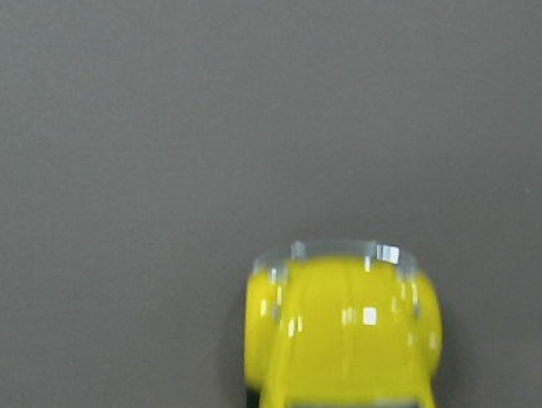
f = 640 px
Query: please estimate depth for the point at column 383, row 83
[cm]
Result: Approximately 19.0 cm.
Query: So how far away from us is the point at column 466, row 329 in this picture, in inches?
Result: Around 7.0 in.
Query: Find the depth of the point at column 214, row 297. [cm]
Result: Close to 17.4 cm.
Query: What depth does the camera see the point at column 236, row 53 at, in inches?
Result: Looks like 7.4 in.
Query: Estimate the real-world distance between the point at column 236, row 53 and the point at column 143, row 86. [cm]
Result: Around 2.8 cm.
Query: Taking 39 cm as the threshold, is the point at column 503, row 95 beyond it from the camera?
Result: no
